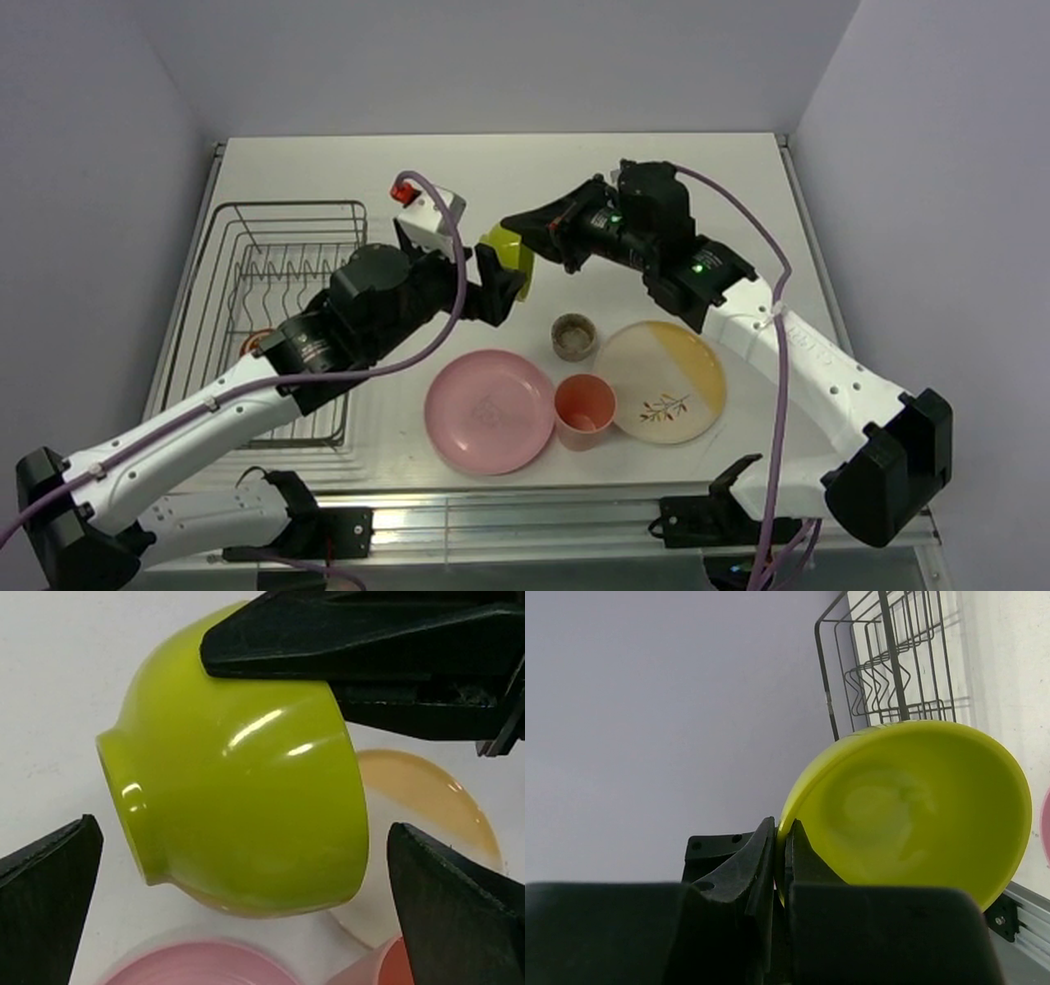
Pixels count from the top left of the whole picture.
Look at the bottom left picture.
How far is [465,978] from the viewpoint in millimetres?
95

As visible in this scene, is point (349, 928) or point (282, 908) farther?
point (349, 928)

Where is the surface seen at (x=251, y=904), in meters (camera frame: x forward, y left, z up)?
(0.150, 0.003, -0.033)

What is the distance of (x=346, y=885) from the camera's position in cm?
14.7

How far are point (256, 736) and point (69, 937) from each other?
0.222 ft

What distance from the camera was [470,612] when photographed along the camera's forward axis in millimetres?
116

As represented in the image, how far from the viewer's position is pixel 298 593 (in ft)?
0.47

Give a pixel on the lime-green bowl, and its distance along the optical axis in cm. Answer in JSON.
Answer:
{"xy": [239, 793], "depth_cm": 13.5}

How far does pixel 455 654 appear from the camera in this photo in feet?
0.41

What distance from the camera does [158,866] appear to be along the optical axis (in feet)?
0.50

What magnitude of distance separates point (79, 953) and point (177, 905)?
81mm

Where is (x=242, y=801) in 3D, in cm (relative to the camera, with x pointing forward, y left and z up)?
(13.5, 0.5, -0.3)

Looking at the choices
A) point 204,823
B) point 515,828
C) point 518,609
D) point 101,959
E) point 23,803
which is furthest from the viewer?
point 515,828

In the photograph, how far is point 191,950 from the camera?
395mm

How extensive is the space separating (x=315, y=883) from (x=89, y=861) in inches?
2.42

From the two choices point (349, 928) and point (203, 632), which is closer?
point (203, 632)

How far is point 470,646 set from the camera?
12.1cm

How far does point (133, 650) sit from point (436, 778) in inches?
13.23
